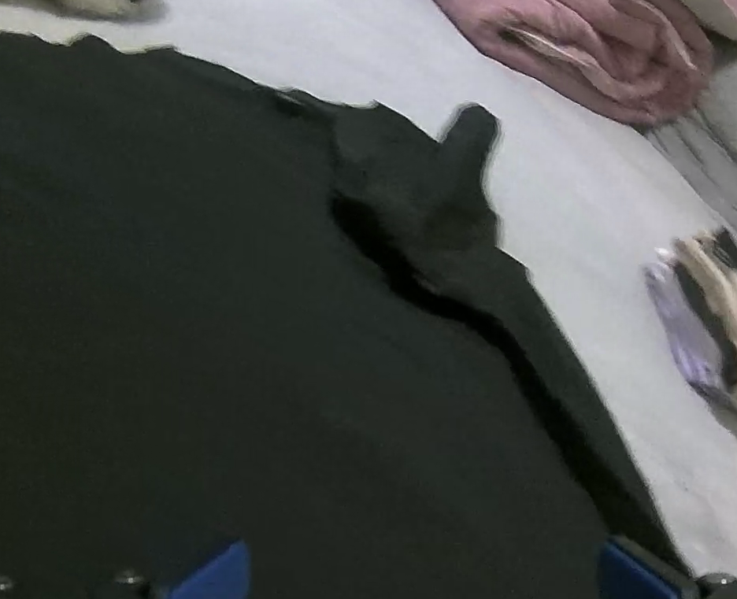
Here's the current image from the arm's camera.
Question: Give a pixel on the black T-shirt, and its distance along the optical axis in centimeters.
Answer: (154, 323), 20cm

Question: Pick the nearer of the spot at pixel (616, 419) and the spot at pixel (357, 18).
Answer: spot at pixel (616, 419)

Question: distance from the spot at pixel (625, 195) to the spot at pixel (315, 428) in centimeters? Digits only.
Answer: 58

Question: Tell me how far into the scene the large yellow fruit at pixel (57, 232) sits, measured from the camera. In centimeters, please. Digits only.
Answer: no large yellow fruit in view

